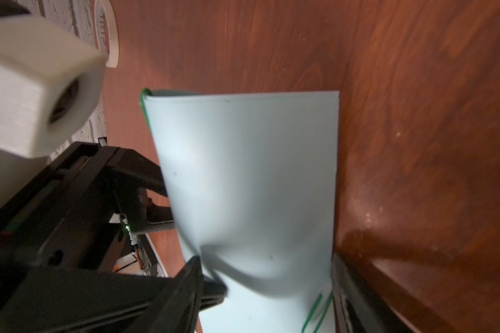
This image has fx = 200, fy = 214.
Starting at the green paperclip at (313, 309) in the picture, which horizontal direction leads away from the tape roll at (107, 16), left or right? right
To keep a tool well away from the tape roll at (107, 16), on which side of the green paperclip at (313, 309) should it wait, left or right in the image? right
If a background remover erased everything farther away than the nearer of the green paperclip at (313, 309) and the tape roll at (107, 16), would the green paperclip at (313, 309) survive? yes
